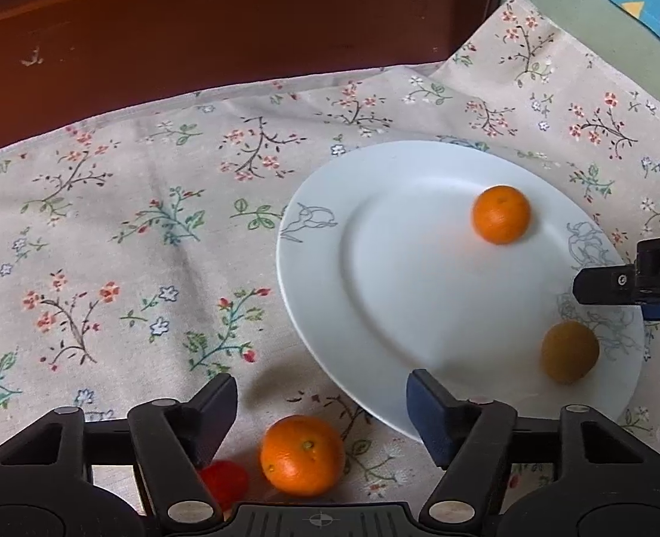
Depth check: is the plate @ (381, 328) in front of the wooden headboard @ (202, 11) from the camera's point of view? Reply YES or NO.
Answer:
YES
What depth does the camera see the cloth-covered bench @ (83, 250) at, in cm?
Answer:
21.0 cm
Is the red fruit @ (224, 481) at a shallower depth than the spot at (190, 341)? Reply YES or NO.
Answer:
YES
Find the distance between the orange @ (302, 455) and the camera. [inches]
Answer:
5.5 in
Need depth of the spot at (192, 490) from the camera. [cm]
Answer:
6.5 cm
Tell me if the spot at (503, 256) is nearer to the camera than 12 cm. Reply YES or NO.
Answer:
NO
